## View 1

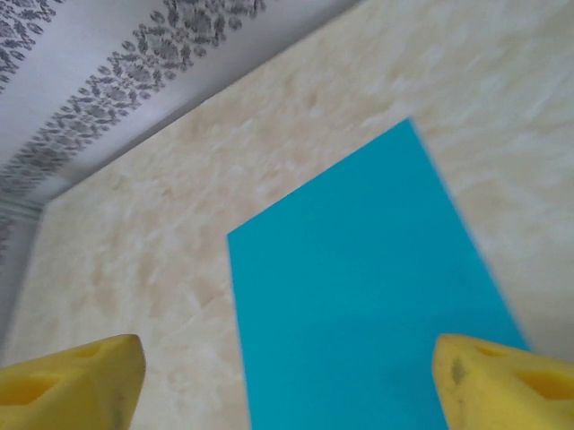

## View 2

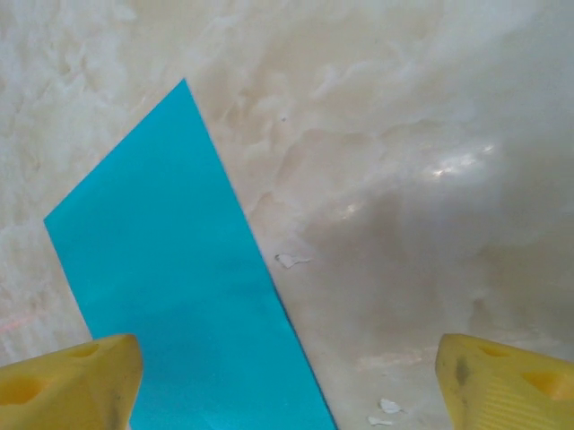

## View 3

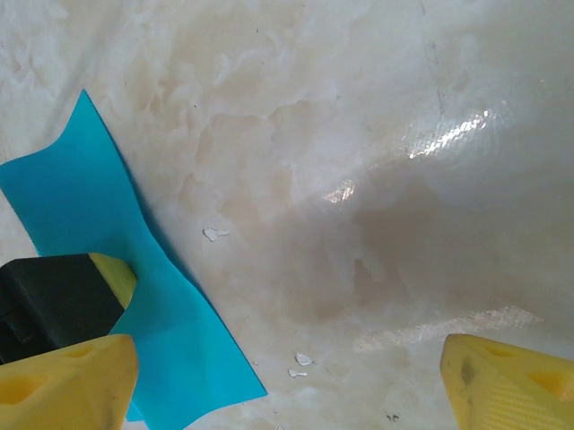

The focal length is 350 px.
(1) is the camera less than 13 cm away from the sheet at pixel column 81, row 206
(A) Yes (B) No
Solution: (B)
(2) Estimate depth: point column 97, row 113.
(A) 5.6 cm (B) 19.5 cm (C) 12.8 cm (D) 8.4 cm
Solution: (B)
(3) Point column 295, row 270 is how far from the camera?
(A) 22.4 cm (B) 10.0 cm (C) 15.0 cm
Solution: (C)
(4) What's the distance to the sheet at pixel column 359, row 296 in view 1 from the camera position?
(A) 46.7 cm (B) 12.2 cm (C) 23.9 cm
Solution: (C)
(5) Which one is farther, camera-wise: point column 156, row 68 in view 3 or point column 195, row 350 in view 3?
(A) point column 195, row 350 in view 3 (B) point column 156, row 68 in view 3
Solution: (A)
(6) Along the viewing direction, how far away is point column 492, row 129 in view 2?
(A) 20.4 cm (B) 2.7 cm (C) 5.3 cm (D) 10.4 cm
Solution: (D)
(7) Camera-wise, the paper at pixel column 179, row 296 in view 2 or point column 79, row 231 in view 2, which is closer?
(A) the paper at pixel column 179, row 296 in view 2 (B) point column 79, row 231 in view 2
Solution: (A)
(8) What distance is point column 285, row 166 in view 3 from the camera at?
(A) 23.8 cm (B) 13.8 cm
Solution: (B)
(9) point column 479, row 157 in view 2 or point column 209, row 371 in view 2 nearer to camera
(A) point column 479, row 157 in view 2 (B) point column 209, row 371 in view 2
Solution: (A)
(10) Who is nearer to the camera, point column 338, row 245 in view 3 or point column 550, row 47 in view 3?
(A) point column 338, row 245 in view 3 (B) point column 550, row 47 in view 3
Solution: (B)
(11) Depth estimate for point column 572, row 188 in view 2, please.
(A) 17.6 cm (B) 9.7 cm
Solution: (B)
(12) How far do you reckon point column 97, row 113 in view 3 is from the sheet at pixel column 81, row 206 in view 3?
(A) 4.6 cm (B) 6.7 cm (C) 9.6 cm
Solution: (B)
